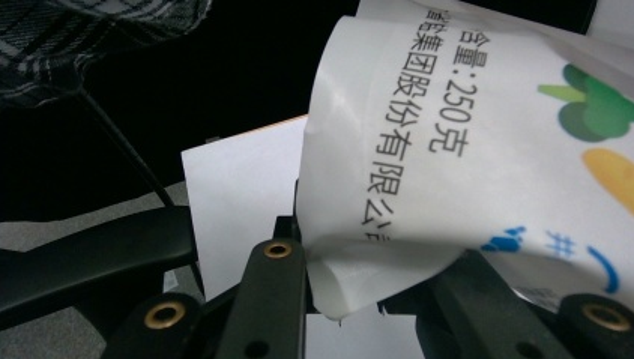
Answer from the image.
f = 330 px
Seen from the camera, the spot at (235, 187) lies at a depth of 34cm.
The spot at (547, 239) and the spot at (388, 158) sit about 3cm from each other.
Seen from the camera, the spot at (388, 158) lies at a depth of 7cm.
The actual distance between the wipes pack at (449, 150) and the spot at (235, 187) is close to 29cm.
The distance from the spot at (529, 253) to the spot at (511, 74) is 4cm.
